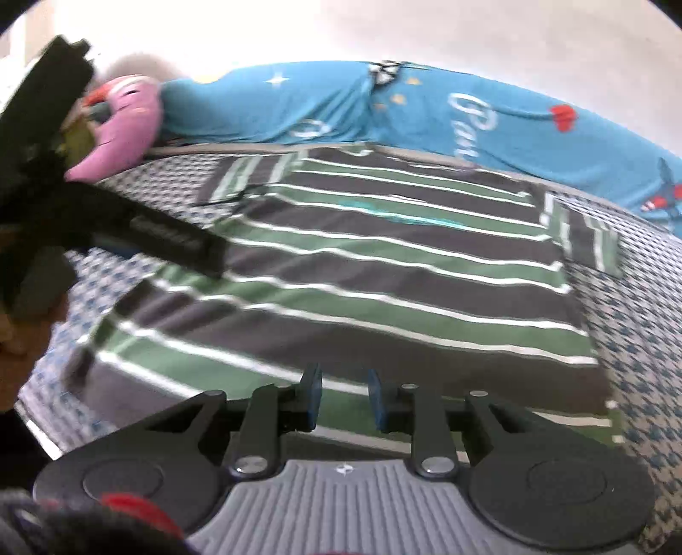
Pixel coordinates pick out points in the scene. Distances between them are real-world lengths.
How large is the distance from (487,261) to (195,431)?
28.1 cm

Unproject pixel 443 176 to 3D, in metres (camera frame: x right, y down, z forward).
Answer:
(0.139, -0.165, 0.410)

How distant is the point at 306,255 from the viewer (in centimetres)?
27.9

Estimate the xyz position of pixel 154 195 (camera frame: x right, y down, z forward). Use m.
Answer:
(-0.286, -0.149, 0.403)

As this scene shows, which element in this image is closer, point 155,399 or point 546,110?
point 155,399

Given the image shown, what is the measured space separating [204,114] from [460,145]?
1.667 ft

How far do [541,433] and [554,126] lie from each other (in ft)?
1.904

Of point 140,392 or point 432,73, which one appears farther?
point 432,73

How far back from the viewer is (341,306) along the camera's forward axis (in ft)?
0.762

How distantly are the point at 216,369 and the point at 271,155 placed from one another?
0.404 metres

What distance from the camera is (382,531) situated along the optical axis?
0.131 feet

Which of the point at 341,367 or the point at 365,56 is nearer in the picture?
the point at 341,367

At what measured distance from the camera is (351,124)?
0.497 meters

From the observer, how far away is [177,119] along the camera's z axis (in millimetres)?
554

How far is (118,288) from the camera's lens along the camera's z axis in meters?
0.242

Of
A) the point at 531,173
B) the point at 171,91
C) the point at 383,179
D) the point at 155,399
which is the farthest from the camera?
the point at 171,91

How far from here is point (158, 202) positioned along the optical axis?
1.263ft

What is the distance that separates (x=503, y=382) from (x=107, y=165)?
65.3 centimetres

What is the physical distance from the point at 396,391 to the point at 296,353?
112 millimetres

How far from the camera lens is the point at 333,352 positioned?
0.201 m

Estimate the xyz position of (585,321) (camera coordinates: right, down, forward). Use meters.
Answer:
(0.211, 0.023, 0.219)

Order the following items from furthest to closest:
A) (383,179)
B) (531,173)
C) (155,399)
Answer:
(531,173) > (383,179) > (155,399)

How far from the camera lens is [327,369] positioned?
0.191 metres
